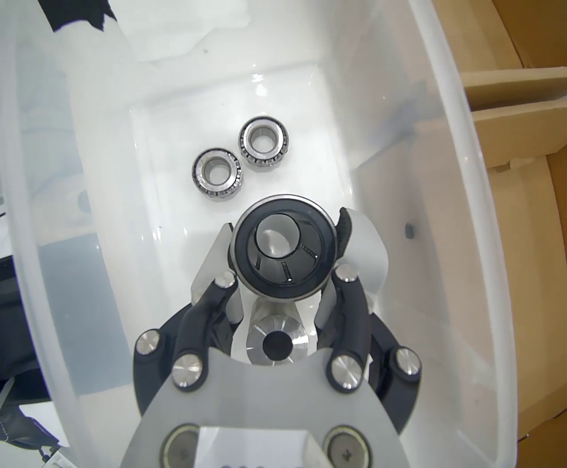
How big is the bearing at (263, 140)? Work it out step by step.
Real span ≈ 3.8 cm
Opposite edges: (263, 116), (263, 166)
Apparent span = 166 - 116 = 50 px
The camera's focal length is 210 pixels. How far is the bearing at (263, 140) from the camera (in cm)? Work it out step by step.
Distance from the camera = focal length * real span / apparent span = 210 * 3.8 / 50 = 16.0 cm
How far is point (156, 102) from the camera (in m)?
0.173
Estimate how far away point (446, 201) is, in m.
0.094
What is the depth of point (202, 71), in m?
0.161
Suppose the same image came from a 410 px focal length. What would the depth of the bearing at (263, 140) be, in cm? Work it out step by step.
Distance from the camera = focal length * real span / apparent span = 410 * 3.8 / 50 = 31.2 cm
